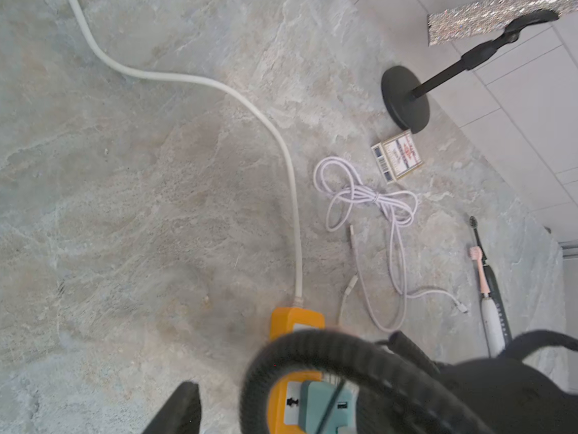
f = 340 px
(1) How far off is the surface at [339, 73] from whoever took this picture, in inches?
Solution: 18.7 inches.
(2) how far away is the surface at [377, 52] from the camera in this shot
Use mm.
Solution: 540 millimetres.
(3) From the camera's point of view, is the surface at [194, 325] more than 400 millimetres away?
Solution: Nope.
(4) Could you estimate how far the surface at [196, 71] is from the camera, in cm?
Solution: 34.8 centimetres.
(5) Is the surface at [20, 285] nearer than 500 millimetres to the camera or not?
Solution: Yep.
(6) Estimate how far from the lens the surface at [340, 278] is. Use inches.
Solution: 16.1 inches.
